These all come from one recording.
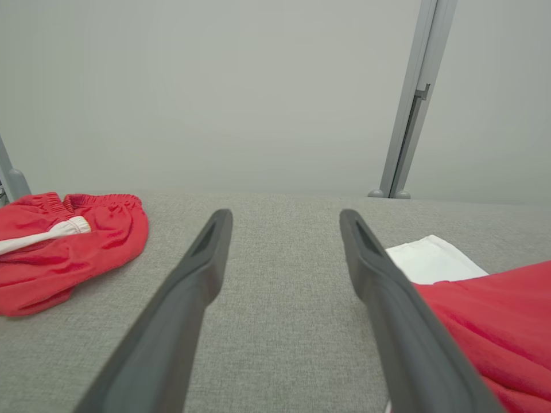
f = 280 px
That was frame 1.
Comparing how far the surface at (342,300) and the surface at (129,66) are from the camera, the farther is the surface at (129,66).
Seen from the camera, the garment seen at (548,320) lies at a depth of 19cm.
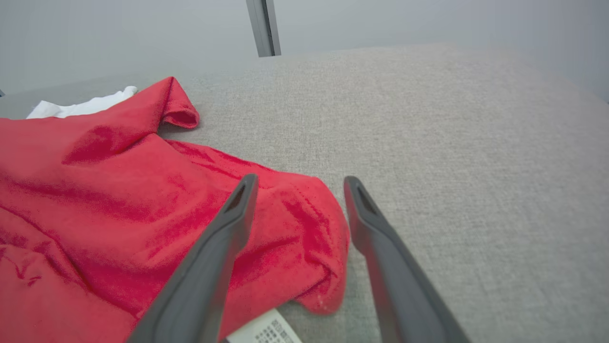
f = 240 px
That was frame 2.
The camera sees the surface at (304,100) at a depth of 23cm.
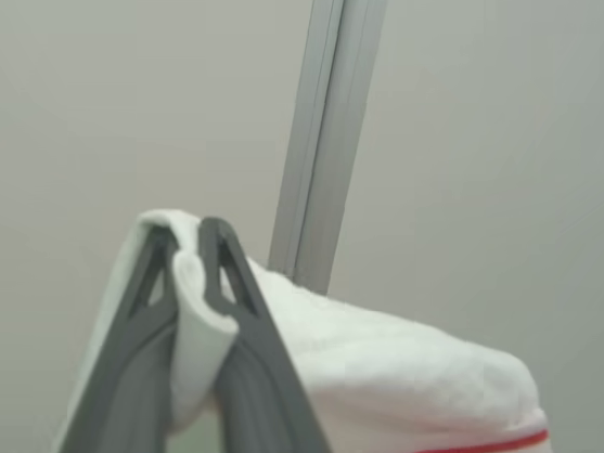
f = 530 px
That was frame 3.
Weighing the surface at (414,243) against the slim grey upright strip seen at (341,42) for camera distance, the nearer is the slim grey upright strip seen at (341,42).
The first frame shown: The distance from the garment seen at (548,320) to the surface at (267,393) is 21cm.
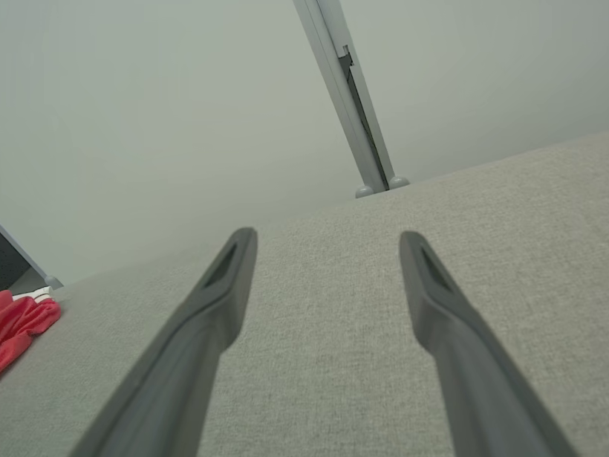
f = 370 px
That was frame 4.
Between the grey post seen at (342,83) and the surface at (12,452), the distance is 62cm.
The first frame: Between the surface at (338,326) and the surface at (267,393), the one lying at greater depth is the surface at (338,326).
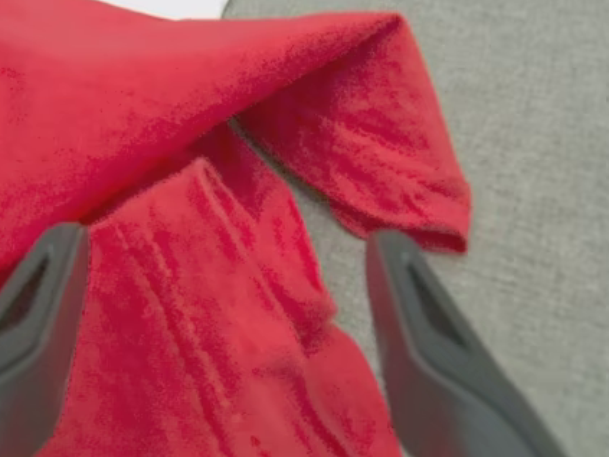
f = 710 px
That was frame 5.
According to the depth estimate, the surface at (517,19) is 24cm from the camera.
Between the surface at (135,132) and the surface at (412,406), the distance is 9cm.
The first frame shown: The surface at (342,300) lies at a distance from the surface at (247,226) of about 15cm.
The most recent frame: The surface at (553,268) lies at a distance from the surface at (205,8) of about 14cm.
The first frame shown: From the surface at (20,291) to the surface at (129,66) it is 54cm.
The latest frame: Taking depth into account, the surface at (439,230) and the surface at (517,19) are 11cm apart.
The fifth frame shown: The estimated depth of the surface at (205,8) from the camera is 24cm.
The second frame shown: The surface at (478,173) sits 16cm from the camera.
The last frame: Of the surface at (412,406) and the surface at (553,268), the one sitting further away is the surface at (553,268).
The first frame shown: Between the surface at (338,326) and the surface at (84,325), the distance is 19cm.
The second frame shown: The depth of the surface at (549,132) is 18cm.
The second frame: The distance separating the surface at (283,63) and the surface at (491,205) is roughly 28cm.
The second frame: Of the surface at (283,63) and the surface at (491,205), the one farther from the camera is the surface at (283,63).
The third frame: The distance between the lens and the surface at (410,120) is 53cm.
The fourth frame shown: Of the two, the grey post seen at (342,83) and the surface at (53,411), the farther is the grey post seen at (342,83).
